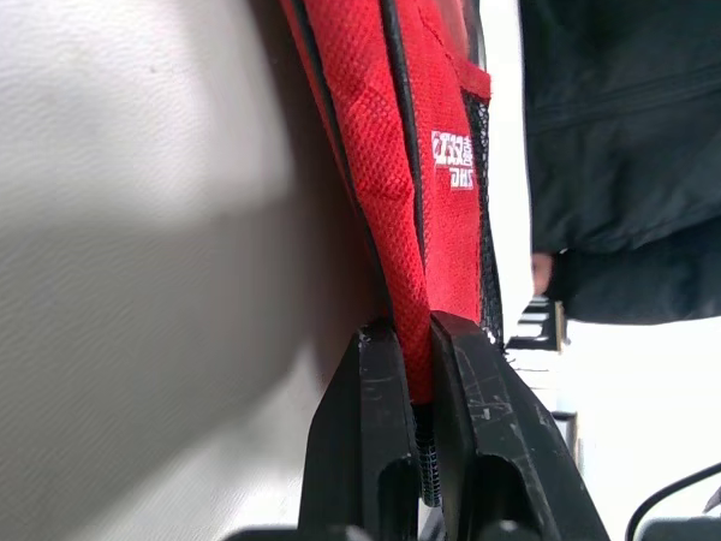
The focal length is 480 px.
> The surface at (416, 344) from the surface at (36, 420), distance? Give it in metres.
0.06m
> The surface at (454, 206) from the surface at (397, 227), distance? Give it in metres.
0.06m
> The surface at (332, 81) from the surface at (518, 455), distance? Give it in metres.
0.06m
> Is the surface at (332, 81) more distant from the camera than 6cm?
yep
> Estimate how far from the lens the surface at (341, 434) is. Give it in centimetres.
6cm
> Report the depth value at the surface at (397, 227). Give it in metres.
0.08m
